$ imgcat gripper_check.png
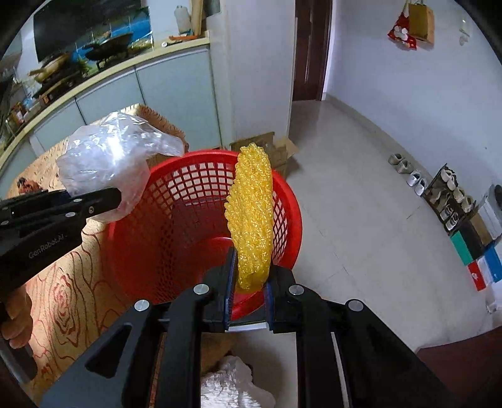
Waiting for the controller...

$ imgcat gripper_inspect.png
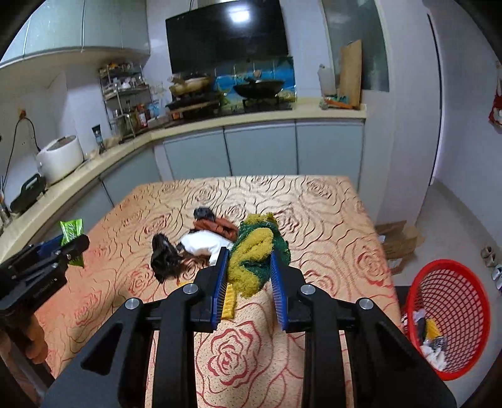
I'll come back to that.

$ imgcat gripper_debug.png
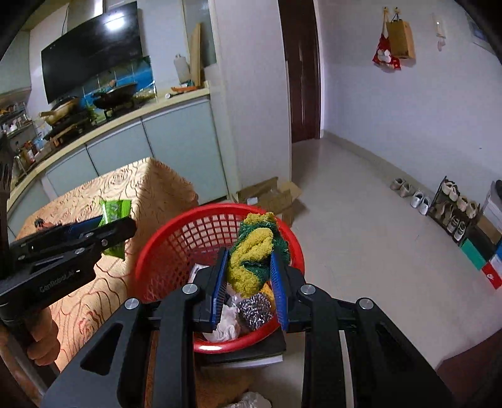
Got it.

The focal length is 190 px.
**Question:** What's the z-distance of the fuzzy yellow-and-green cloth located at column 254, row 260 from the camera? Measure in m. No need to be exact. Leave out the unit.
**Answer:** 0.11

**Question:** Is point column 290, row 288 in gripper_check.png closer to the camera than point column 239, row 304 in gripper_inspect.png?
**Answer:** yes

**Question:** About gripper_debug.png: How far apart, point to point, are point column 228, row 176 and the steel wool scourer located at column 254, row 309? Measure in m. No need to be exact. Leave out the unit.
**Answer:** 0.99

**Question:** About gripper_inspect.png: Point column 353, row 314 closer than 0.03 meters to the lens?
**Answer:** no

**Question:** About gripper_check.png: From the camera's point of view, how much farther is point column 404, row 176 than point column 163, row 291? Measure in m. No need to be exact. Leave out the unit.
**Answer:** 0.93

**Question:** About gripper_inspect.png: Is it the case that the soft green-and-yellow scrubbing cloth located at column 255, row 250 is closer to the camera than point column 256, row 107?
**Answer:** yes

